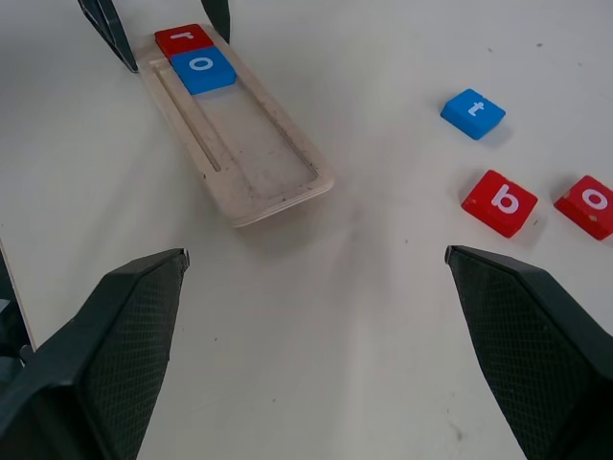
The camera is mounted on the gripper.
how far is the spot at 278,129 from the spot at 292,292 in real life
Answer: Approx. 107 millimeters.
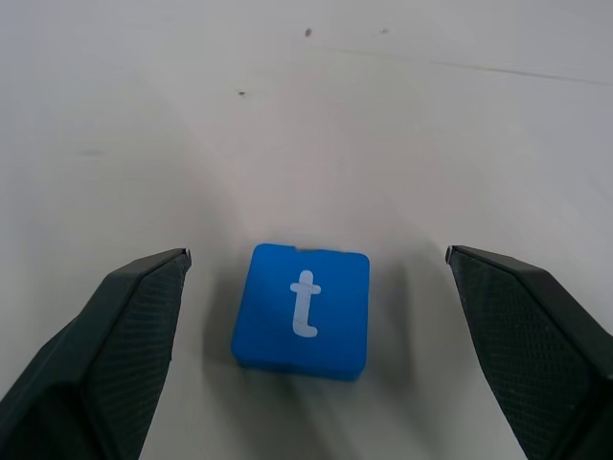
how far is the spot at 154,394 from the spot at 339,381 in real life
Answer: Approx. 43 millimeters.
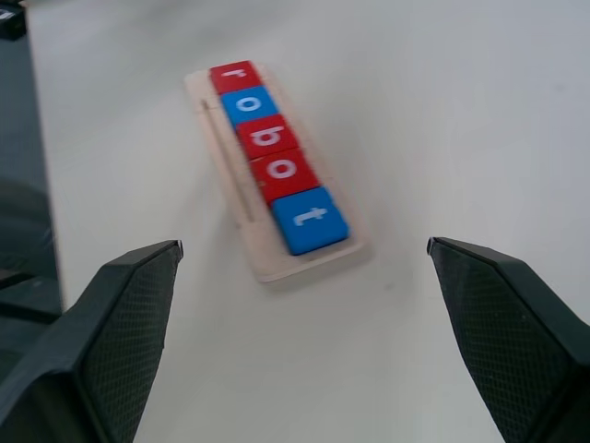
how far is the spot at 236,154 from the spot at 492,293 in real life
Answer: Approx. 185 millimeters.
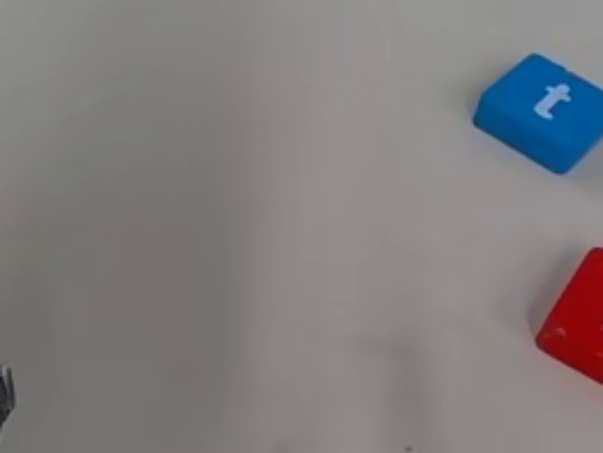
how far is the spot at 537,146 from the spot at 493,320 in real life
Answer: Approx. 59 millimeters.
